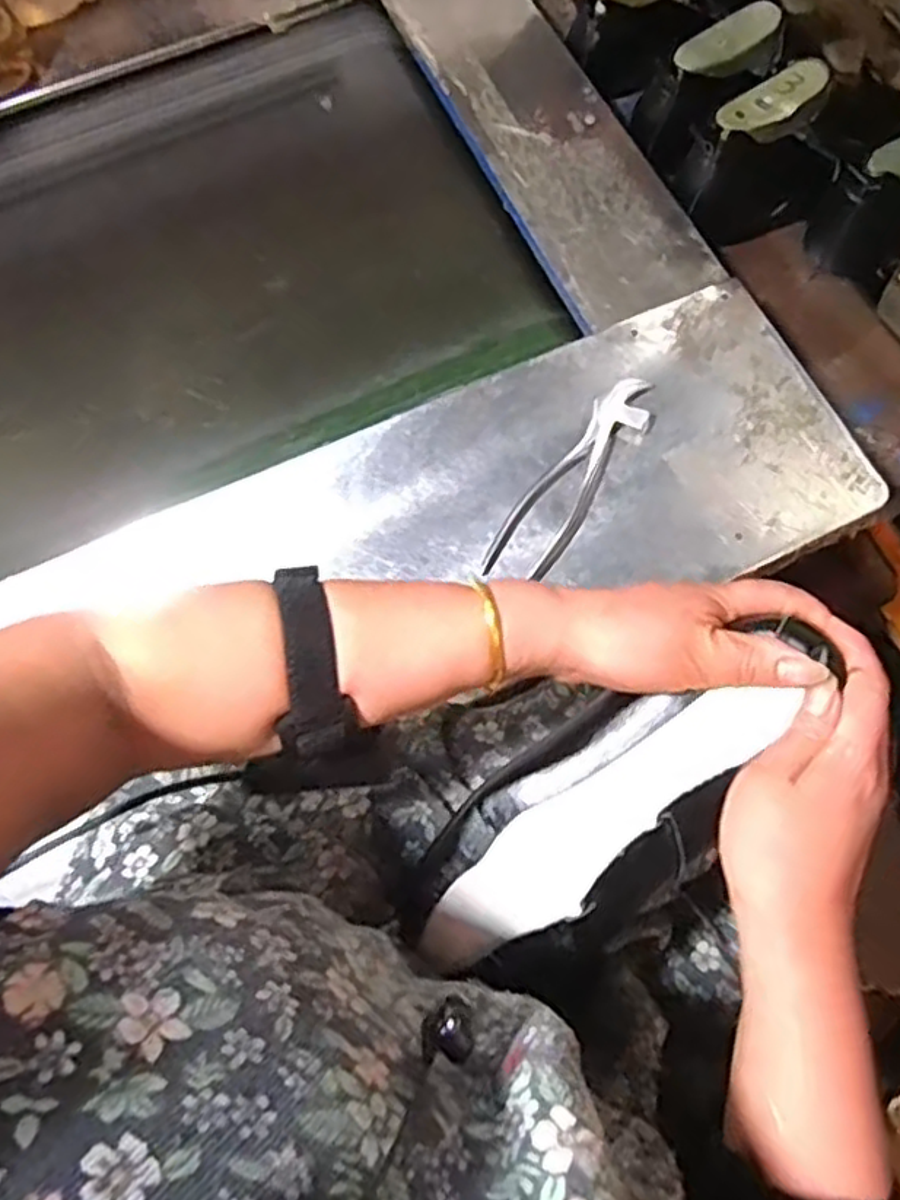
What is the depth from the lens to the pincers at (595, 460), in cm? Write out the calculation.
Edge pixels: (628, 378), (485, 581)
Real size across the line of sight ~ 18.5 cm
Size in pixels = sqrt((628 - 485)**2 + (581 - 378)**2) = 248 px
Focal length ~ 830 px
Distance from the camera = focal length * real size / size in pixels = 830 * 18.5 / 248 = 61.9 cm
